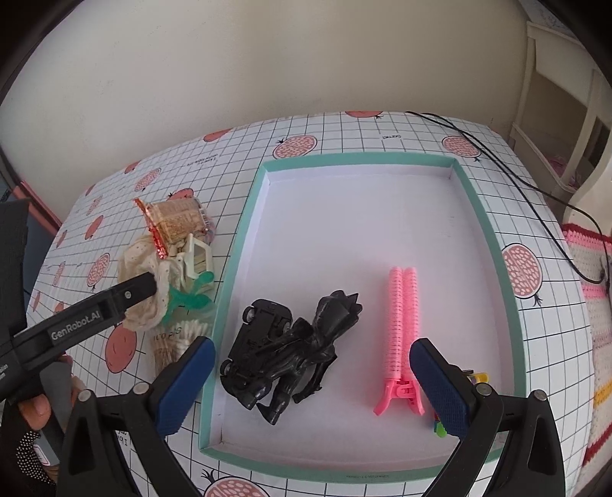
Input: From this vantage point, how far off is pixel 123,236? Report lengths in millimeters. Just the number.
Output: 294
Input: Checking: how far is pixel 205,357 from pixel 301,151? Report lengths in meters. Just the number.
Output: 0.292
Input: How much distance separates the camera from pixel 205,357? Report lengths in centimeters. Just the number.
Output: 9.2
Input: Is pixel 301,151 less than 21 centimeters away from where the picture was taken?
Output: no
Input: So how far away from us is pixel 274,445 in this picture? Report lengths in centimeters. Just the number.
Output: 13.5
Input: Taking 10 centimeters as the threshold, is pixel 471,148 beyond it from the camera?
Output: yes
